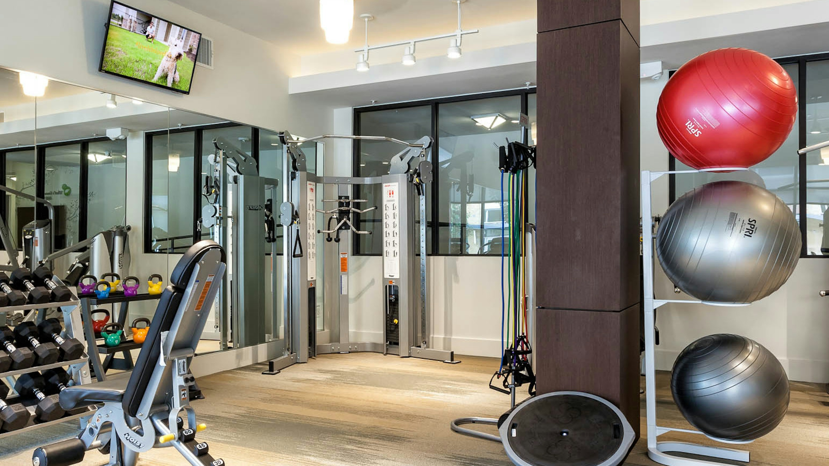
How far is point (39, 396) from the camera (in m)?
3.625
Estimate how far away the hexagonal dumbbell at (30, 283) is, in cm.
385.7
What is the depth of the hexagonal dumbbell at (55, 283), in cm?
395.1
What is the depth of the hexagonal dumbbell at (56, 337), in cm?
379.1
